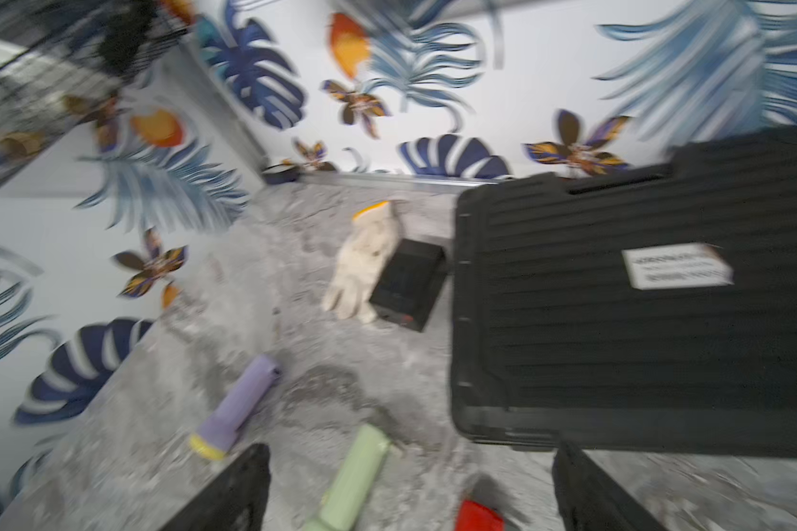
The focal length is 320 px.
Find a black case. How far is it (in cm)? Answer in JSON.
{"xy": [666, 321], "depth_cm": 25.7}
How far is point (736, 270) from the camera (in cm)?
26.0
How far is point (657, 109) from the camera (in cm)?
36.8
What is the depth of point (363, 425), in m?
0.335
